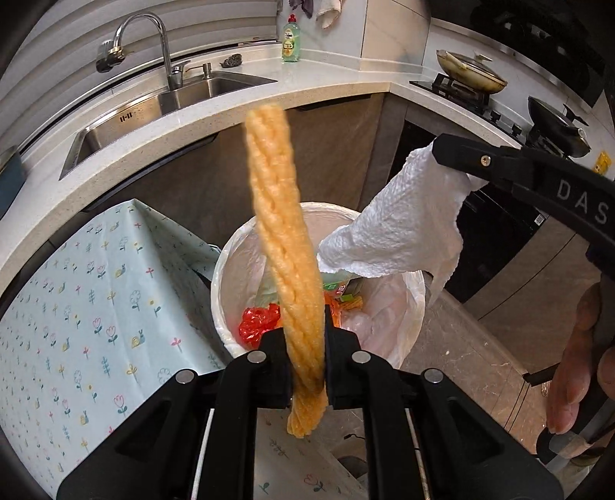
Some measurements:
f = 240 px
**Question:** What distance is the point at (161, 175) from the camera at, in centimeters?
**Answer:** 36.8 centimeters

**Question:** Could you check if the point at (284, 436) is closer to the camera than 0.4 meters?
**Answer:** yes

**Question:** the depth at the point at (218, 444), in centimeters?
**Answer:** 3.8 centimeters

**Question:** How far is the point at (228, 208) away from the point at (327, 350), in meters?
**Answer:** 0.535 meters

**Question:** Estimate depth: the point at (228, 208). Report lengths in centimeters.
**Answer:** 55.7 centimeters

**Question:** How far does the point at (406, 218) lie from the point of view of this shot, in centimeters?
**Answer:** 14.8 centimeters

